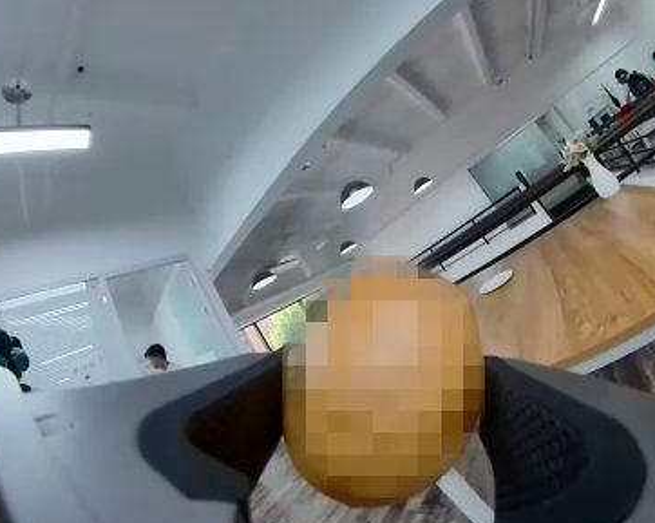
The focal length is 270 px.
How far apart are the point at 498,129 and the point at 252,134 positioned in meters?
6.143

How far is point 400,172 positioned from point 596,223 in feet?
23.018

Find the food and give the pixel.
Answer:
(382,386)

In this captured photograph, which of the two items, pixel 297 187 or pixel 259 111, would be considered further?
pixel 297 187

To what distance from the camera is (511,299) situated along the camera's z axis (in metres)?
0.738

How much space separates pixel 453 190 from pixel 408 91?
3292 millimetres

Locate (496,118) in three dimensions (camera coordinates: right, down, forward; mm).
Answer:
(4088, -3497, 5286)

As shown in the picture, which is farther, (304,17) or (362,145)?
(362,145)

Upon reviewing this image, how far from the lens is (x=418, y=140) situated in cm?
648.4

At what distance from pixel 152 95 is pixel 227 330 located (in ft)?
8.475

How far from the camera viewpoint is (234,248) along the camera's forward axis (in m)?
3.069

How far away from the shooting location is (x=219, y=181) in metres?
2.852

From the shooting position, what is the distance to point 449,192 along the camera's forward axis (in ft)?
21.984

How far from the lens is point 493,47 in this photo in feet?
11.907

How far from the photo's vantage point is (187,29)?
188.9cm

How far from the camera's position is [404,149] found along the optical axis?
655.7 centimetres

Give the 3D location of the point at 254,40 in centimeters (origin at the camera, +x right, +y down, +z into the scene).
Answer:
(-78.1, -201.8, 209.3)

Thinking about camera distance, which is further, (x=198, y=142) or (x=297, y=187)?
(x=297, y=187)

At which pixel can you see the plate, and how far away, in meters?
(493, 283), 0.993 meters
